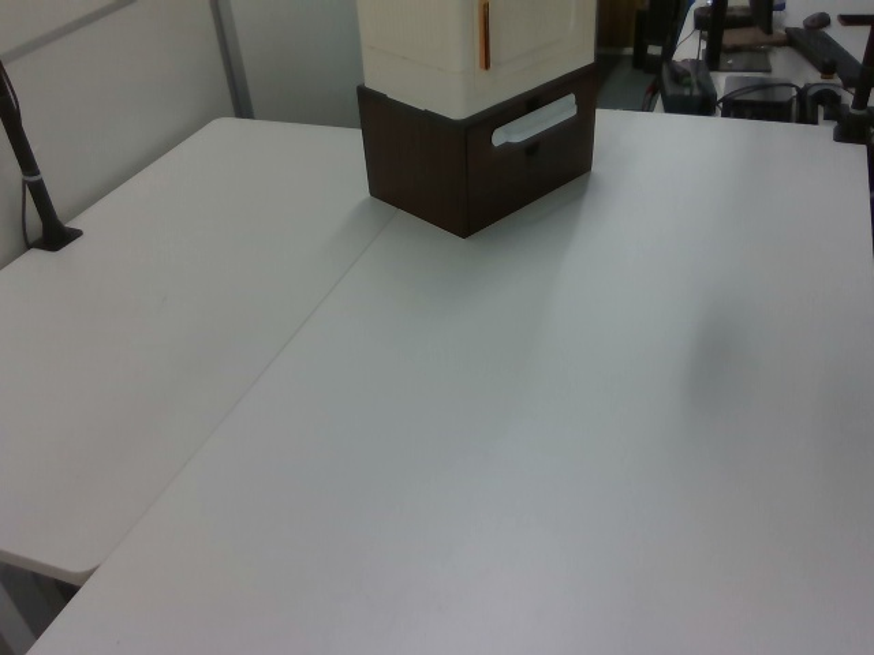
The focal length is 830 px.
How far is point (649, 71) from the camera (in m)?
1.013
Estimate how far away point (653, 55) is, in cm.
100.1
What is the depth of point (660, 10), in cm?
95.9
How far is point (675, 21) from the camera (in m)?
0.984
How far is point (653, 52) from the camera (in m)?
1.000
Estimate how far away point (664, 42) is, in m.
0.970
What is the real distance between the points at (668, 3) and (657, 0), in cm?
1.3
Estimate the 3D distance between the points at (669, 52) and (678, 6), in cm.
10.5
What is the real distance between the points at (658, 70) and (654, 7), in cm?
8.1
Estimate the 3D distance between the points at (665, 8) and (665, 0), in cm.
0.9
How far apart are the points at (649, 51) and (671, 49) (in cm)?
9.7
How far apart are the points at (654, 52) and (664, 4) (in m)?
0.063
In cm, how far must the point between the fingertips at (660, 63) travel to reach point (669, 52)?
4.3
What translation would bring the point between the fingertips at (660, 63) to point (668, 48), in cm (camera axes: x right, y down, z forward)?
1.8, -2.8, 2.8
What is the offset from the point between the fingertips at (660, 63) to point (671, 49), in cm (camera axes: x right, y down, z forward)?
2.2, -2.6, 2.7
